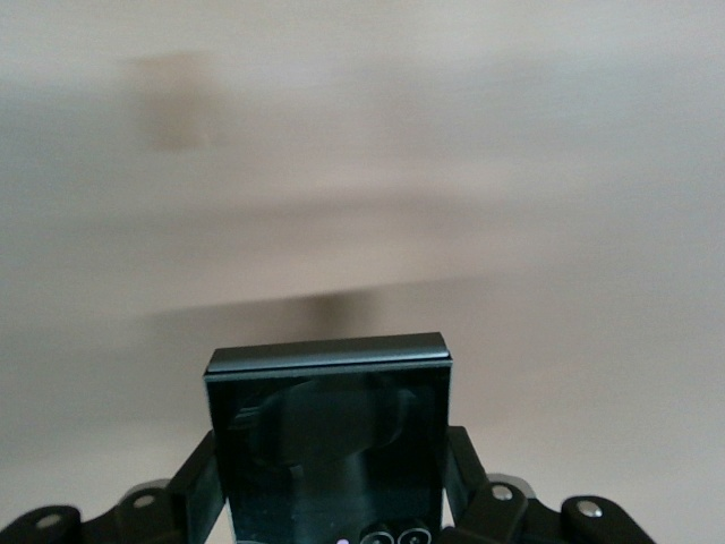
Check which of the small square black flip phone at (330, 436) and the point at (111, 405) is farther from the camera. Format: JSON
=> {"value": "point at (111, 405)"}
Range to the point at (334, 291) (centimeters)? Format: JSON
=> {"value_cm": 18.5}
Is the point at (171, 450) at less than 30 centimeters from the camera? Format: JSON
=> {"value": true}
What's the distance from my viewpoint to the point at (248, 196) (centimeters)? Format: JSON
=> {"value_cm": 16.3}
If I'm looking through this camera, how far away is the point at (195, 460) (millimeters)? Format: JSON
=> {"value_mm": 132}
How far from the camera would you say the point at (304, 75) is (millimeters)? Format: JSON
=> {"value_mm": 151}
